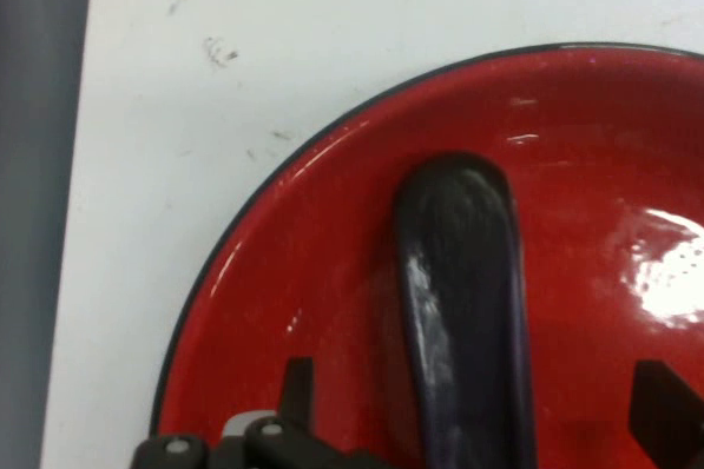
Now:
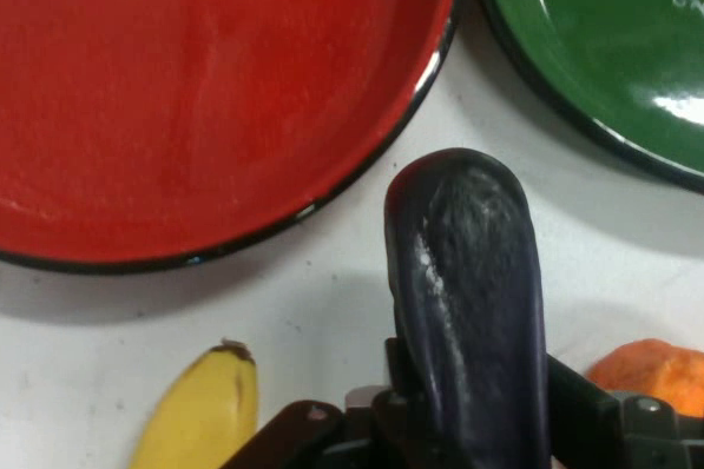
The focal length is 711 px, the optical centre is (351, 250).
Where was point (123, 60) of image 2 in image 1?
out of view
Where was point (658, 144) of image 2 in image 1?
out of view
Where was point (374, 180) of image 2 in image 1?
out of view
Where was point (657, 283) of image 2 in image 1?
out of view
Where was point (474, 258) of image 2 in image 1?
moved
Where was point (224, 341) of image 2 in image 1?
out of view
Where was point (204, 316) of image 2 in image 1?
out of view
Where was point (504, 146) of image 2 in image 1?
out of view
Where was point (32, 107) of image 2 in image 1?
out of view
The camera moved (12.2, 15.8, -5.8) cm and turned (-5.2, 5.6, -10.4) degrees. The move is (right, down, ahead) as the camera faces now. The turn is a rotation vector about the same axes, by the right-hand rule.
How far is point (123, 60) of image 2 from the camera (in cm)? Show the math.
Same point in image 1: out of view, so can't triangulate
Depth by eye ≈ 27.9 cm
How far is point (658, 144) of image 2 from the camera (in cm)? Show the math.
Same point in image 1: out of view, so can't triangulate
Depth by eye ≈ 24.3 cm
